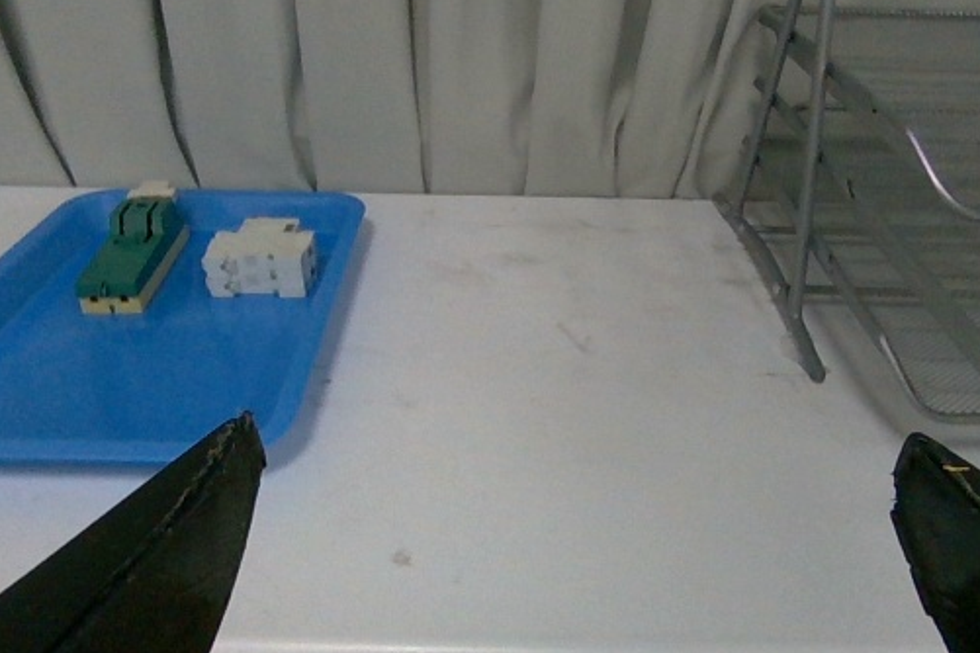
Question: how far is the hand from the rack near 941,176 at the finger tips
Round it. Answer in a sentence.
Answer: I estimate 38 centimetres.

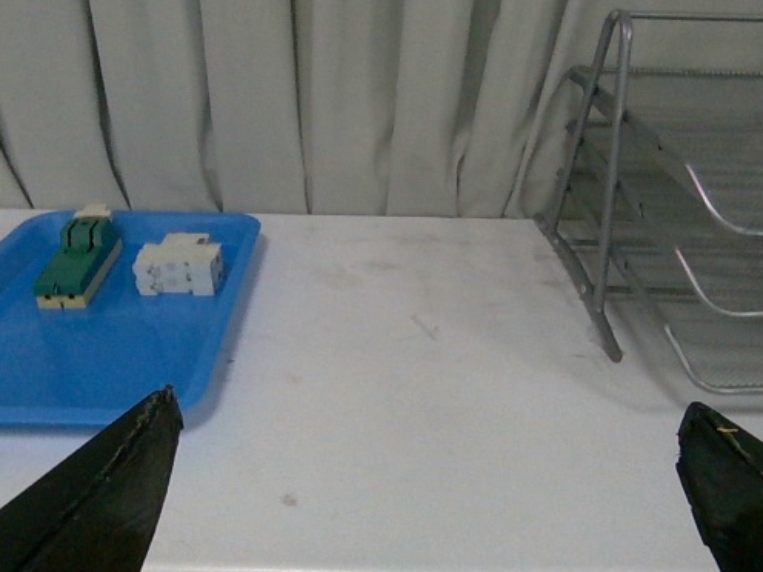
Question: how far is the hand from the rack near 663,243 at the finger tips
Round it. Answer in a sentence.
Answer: I estimate 44 centimetres.

